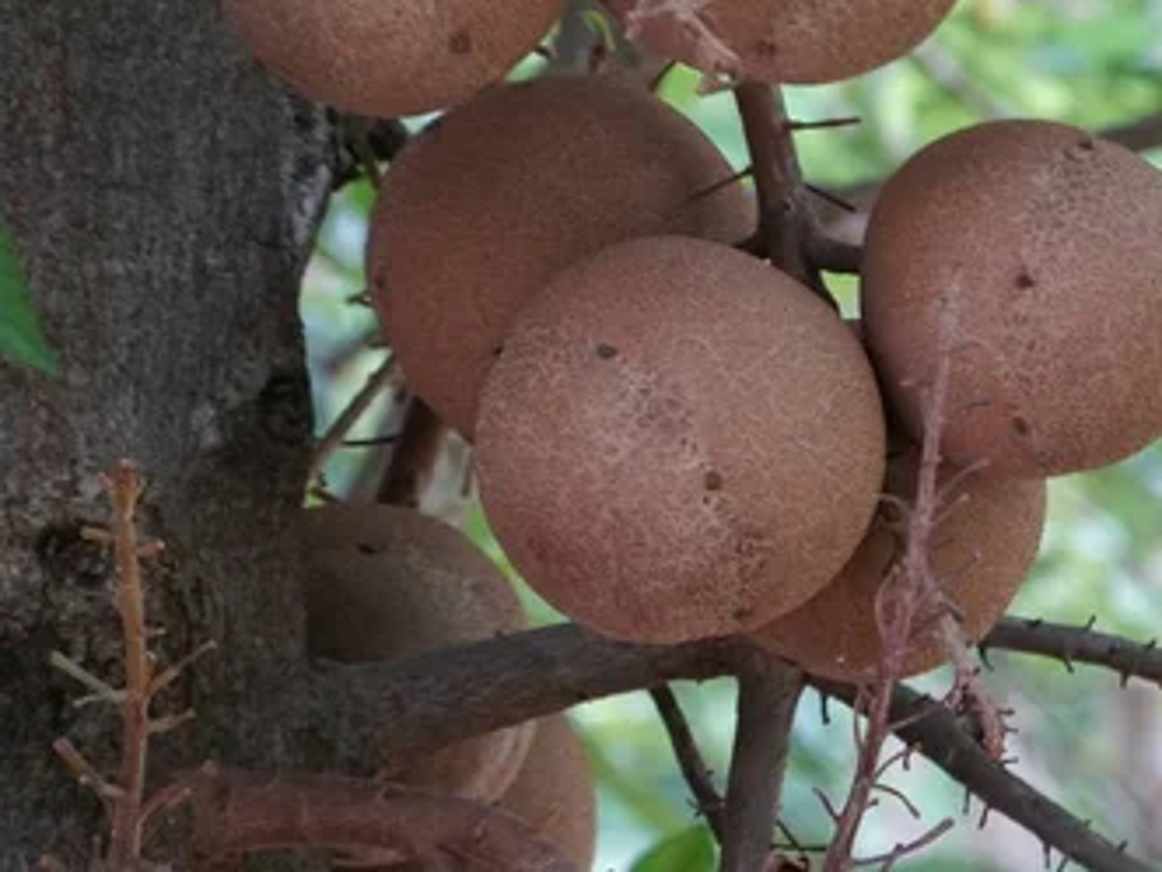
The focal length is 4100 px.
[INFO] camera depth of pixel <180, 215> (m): 1.62
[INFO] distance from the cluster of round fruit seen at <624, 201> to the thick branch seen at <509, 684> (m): 0.20
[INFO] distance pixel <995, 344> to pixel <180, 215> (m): 0.35
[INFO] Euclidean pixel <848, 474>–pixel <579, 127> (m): 0.19
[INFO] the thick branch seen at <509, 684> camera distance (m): 1.63
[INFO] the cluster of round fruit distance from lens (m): 1.58
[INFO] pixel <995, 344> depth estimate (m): 1.50
